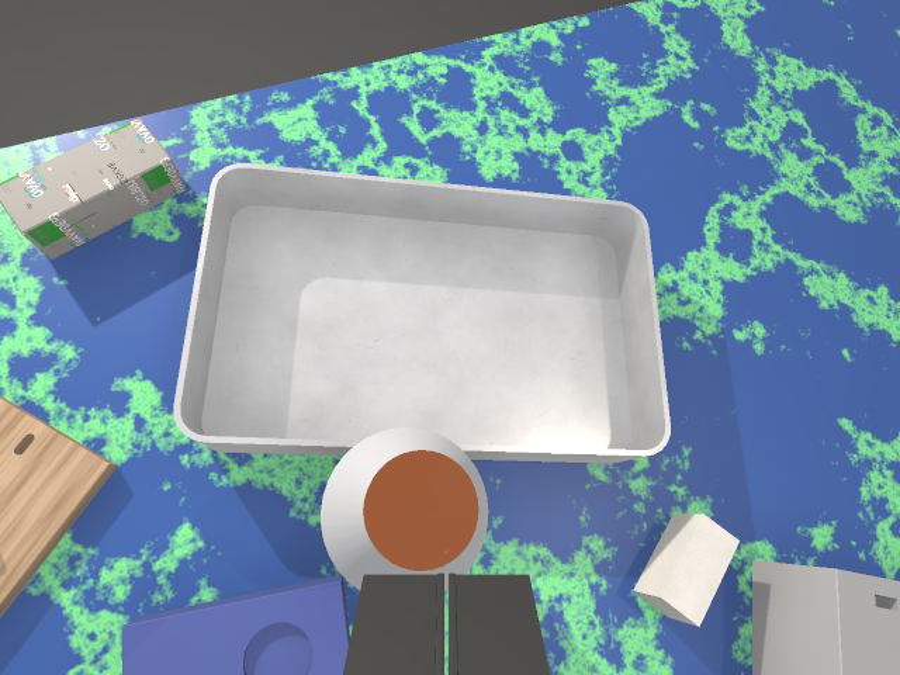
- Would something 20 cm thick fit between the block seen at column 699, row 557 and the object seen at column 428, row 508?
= No
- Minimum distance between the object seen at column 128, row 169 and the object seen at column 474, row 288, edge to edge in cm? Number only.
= 3
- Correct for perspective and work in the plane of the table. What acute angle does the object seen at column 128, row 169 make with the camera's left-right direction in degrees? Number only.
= 39
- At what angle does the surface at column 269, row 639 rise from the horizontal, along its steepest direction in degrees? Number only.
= 0
